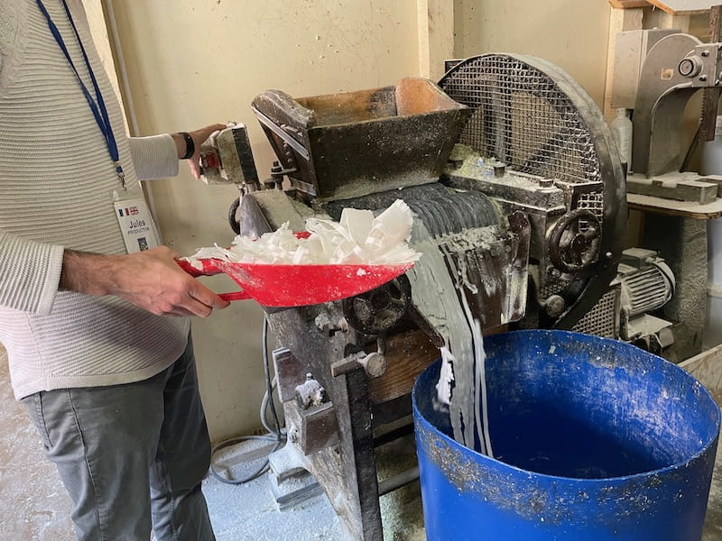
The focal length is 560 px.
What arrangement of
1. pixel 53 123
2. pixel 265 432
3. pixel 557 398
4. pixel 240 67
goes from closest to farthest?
pixel 53 123 → pixel 557 398 → pixel 240 67 → pixel 265 432

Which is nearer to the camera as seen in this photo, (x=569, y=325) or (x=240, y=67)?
(x=569, y=325)

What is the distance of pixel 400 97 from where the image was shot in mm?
1615

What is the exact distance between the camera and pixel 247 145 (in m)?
1.47

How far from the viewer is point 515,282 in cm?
125

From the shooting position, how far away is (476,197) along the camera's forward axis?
1347 mm

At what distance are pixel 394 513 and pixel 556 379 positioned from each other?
768 millimetres

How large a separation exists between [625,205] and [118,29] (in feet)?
4.73

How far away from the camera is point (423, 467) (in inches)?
39.8

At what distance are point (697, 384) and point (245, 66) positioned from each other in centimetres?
149

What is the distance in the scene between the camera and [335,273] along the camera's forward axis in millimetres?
856

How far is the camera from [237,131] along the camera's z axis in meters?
1.45

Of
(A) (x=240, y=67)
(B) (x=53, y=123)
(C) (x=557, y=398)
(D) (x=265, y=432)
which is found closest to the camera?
(B) (x=53, y=123)

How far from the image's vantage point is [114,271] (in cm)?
89

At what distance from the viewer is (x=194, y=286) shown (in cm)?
88

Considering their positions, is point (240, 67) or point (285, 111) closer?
point (285, 111)

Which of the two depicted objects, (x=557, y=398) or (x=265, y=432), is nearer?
(x=557, y=398)

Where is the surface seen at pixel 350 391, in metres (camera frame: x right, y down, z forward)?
(-0.02, 0.25, 1.14)

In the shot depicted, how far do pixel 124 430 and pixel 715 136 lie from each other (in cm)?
236

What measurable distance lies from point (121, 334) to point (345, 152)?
2.01 feet

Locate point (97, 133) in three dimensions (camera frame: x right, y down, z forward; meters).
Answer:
(-0.51, -0.26, 1.07)

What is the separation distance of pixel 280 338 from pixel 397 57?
1.09 metres

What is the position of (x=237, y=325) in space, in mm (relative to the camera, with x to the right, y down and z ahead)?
(-434, 192, 1957)
